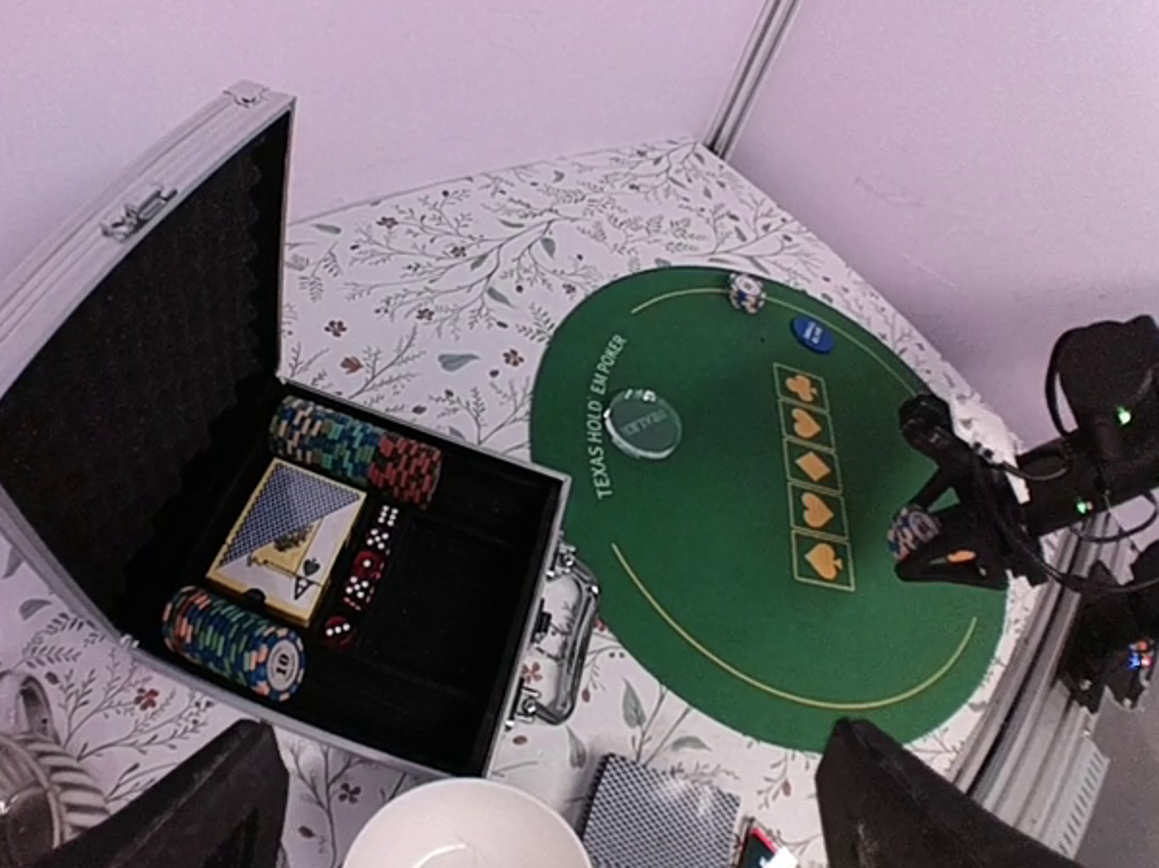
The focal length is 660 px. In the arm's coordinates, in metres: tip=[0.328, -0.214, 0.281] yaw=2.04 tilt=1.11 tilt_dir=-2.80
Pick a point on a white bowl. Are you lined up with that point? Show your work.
White bowl: at (459, 840)
Going straight down, the gripper lands at: (429, 826)
Error right in the image ≈ 0.017 m
Error up in the image ≈ -0.005 m
Image right, in the arm's axes = (cos(yaw), sin(yaw)) = (cos(2.04), sin(2.04)) = (-0.452, 0.892)
Image up, in the arm's axes = (-sin(yaw), cos(yaw)) = (-0.892, -0.452)
Move = error right · image right + error up · image up = 0.017 · (-0.452, 0.892) + (-0.005) · (-0.892, -0.452) = (-0.003, 0.017) m
Goal = tip + move = (0.328, -0.214) + (-0.003, 0.017) = (0.325, -0.197) m
Length of the move = √((-0.003)² + 0.017²) = 0.017 m
Lined up (within 0.02 m)? 0.017 < 0.02, so yes
